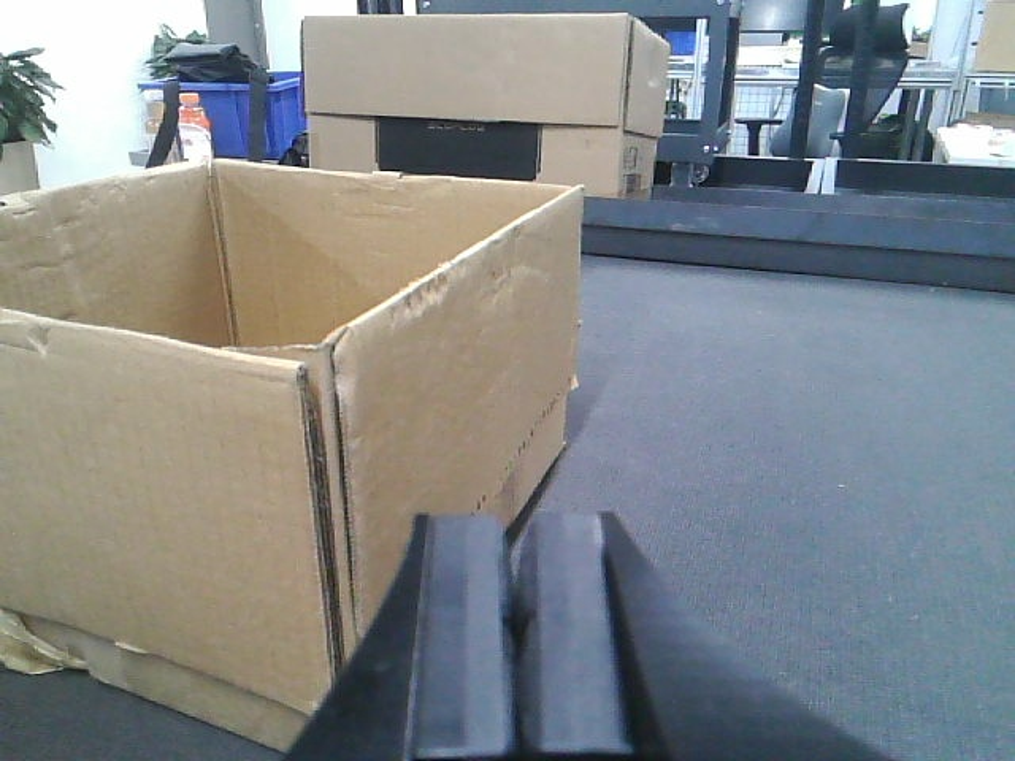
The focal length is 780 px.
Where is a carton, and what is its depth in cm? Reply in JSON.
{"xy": [544, 95], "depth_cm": 96.7}
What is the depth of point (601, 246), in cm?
100.6
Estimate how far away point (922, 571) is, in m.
0.451
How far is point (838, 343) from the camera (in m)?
0.759
